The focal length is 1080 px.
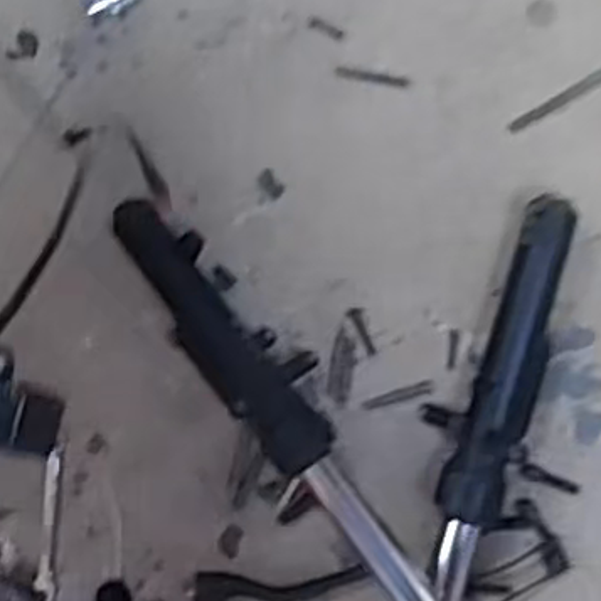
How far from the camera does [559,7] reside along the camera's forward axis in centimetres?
75.0

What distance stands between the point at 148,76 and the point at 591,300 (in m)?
0.341

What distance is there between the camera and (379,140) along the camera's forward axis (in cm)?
75.1

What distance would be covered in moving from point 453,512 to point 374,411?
0.086 m

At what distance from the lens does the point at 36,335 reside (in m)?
0.730

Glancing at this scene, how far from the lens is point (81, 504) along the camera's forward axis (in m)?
0.746

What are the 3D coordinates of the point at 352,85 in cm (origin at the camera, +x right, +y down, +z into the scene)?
(3.6, -15.0, 75.1)

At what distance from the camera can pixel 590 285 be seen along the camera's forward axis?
0.738 meters

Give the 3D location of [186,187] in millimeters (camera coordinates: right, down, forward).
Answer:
(-80, -79, 748)

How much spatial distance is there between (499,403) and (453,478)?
0.186ft

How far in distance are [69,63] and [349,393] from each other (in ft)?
1.008

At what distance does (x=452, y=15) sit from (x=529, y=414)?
276 millimetres

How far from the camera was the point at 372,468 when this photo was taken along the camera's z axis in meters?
0.738

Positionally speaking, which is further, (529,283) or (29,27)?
(29,27)

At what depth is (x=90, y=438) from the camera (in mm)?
745

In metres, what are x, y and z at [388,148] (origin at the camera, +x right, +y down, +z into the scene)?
(0.060, -0.105, 0.750)

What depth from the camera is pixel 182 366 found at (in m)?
0.754

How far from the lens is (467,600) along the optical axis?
0.722 metres

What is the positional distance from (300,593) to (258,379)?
148 millimetres
